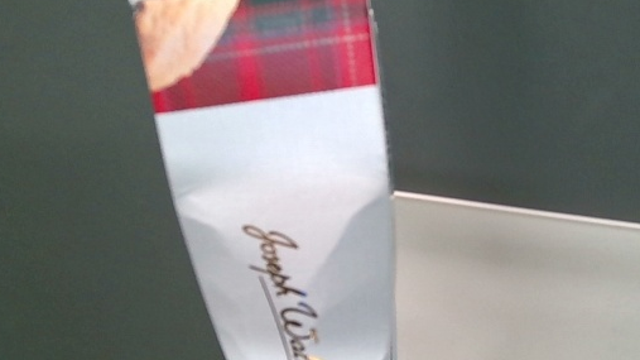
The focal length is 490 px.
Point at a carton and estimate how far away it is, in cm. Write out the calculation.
Pixel: (283, 278)
Edges: (195, 276), (393, 233)
Size in pixels = √((393 - 195)² + (276 - 233)²) = 203 px
Real size ≈ 3.6 cm
Depth = focal length × real size / size in pixels = 490 × 3.6 / 203 = 8.7 cm
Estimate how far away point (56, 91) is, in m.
0.424
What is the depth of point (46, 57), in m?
0.416
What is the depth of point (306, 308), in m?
0.085
